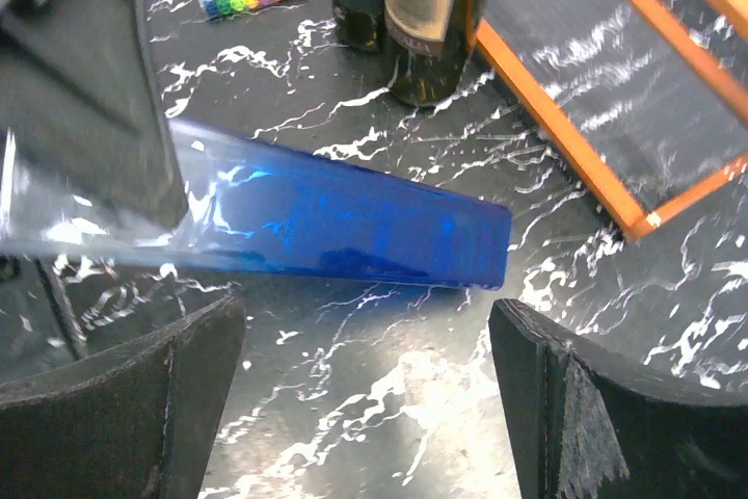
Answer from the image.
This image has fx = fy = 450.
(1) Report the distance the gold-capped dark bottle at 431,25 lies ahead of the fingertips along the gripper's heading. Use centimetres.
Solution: Roughly 23.7 cm ahead of the tips.
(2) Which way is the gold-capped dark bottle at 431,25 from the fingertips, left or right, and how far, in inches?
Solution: Probably 1.5 in to the right.
